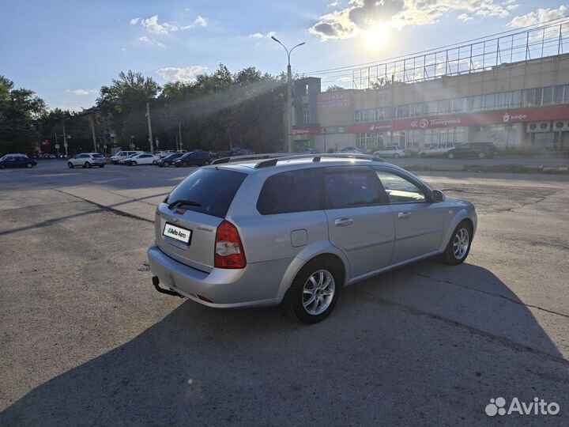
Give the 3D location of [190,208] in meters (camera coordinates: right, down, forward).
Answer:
(-0.93, -0.05, 3.82)

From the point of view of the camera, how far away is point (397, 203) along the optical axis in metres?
4.55

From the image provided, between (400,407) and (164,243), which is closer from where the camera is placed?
(400,407)

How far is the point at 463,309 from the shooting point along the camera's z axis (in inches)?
159

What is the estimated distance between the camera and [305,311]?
12.1 ft

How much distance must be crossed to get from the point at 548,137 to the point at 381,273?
1927 inches

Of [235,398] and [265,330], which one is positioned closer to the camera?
[235,398]

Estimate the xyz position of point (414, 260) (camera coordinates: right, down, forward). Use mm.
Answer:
(1600, 579, 4793)

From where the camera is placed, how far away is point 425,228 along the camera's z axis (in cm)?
482

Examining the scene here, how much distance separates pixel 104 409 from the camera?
8.68ft

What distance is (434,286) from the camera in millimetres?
4684

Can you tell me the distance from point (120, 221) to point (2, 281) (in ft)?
14.3

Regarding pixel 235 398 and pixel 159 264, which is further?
pixel 159 264

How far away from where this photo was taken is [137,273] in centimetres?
546

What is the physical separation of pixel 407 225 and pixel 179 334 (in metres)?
2.77

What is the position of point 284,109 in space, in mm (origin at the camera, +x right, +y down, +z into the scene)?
(67, -17607, 66000)

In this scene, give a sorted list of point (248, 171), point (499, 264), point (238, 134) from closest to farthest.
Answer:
point (248, 171) → point (499, 264) → point (238, 134)

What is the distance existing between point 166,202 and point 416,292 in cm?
305

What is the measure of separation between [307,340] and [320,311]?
16.4 inches

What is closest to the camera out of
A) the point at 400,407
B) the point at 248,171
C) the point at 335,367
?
the point at 400,407

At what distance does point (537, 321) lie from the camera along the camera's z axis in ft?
12.2

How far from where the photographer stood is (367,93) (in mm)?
60938

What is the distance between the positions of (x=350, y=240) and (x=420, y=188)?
1.57m
